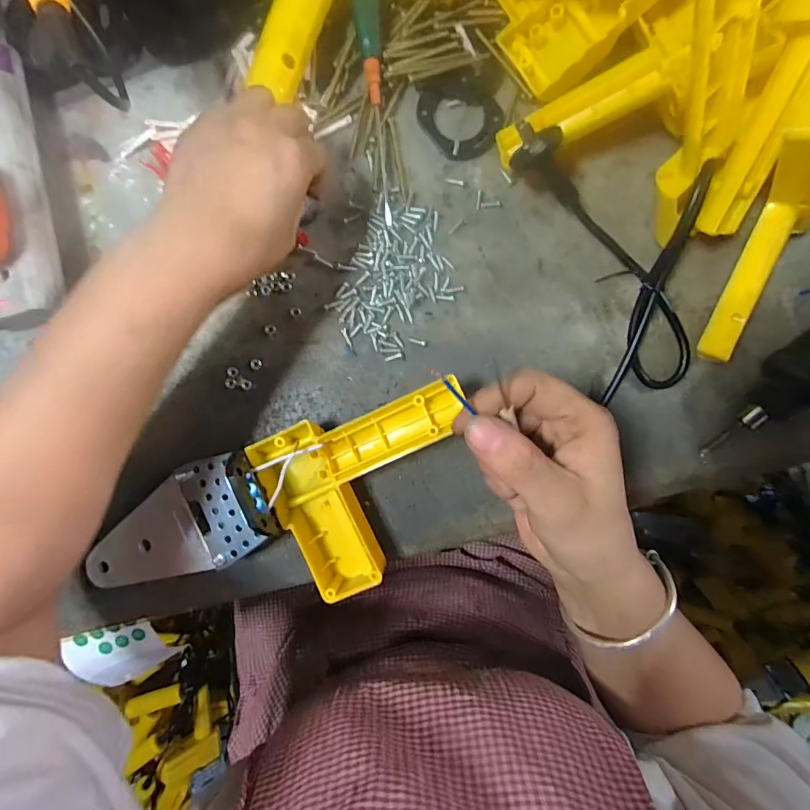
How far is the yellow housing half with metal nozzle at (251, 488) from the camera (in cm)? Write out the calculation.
Edge pixels: (84, 573), (451, 434)
Physical span ≈ 26.7 cm
Apparent span = sqrt((451 - 84)^2 + (573 - 434)^2) = 392 px
Focal length ≈ 440 px
Distance = focal length * physical span / apparent span = 440 * 26.7 / 392 = 30.0 cm
